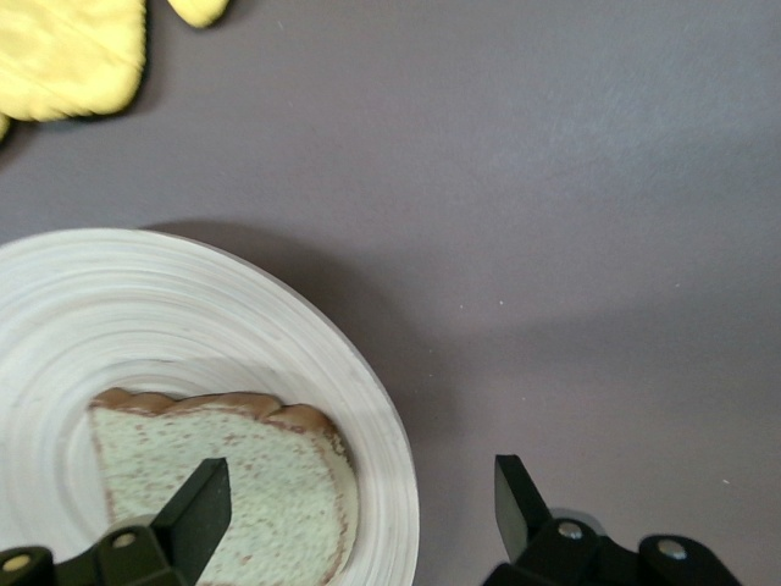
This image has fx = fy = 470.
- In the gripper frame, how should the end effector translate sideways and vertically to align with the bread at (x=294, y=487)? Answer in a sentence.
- The in-plane displacement from the gripper axis to the bread at (x=294, y=487) amounts to 1.5 inches left and 1.8 inches down.
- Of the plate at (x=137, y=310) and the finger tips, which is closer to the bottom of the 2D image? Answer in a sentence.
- The finger tips are closer to the bottom edge than the plate at (x=137, y=310).
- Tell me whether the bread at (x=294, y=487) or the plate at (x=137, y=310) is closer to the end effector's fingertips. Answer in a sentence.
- Comparing distances from the fingertips to the bread at (x=294, y=487) and to the plate, the shorter one belongs to the bread.
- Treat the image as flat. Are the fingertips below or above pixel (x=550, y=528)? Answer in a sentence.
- In the image, the fingertips are above pixel (x=550, y=528).
